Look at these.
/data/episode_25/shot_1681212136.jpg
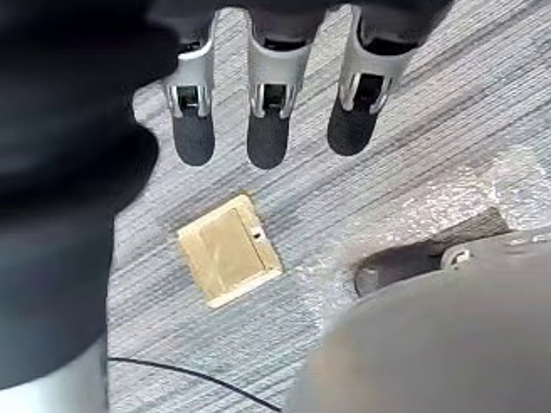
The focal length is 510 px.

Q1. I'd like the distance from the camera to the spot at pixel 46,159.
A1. 48 mm.

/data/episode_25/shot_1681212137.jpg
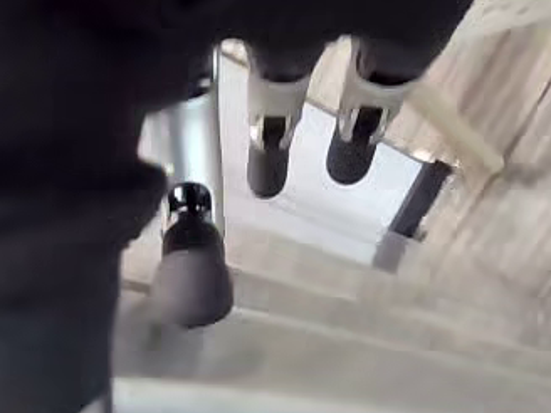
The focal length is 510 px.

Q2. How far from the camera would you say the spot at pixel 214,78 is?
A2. 119 mm.

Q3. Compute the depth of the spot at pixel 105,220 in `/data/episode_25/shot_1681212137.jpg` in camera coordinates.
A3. 56 mm.

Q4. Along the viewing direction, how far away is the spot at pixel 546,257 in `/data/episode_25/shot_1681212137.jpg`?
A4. 662 mm.

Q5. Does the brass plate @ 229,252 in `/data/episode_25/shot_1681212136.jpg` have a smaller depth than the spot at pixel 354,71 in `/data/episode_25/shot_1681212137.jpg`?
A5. No.

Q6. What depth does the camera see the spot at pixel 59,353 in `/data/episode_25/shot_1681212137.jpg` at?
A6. 59 mm.

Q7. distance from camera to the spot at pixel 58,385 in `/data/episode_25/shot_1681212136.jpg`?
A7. 63 mm.

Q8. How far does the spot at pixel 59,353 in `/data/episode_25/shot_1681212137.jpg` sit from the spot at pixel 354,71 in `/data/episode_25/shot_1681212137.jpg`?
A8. 108 mm.

